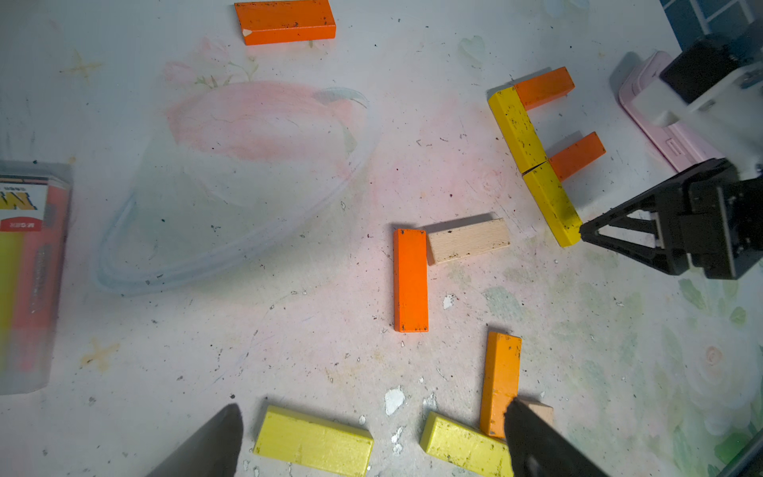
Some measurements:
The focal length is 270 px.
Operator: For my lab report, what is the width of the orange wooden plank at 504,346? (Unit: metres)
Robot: 0.032 meters
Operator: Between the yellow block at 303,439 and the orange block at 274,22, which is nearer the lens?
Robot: the yellow block
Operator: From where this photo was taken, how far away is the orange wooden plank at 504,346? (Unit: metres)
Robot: 0.256 meters
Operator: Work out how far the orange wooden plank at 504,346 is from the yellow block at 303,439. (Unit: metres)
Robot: 0.193 meters
